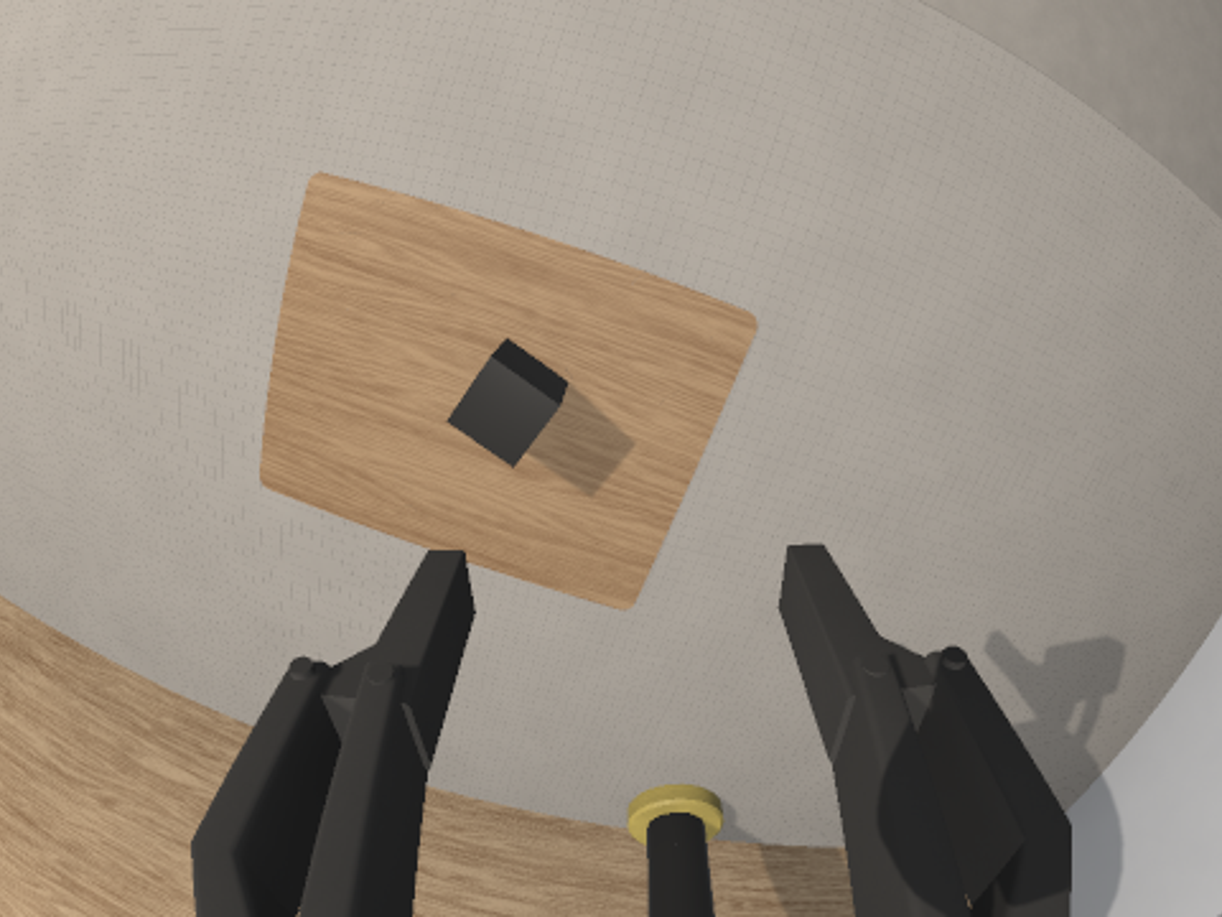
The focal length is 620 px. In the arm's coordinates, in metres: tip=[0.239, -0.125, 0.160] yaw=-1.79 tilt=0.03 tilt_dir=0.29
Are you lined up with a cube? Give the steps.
Cube: pixel (510, 403)
Going straight down, the gripper lands at: (628, 341)
Gap right in the image ≈ -0.062 m
Gap up in the image ≈ -0.022 m
Image right, in the arm's axes = (cos(yaw), sin(yaw)) = (cos(-1.79), sin(-1.79)) = (-0.217, -0.976)
Image up, in the arm's axes = (-sin(yaw), cos(yaw)) = (0.976, -0.217)
Move = gap right × image right + gap up × image up = -0.062 × (-0.217, -0.976) + (-0.022) × (0.976, -0.217) = (-0.008, 0.065) m
Goal = tip + move = (0.239, -0.125) + (-0.008, 0.065) = (0.231, -0.060) m
Length of the move = √((-0.008)² + 0.065²) = 0.065 m
Lined up (within 0.02 m)? 0.065 ≥ 0.02, so no
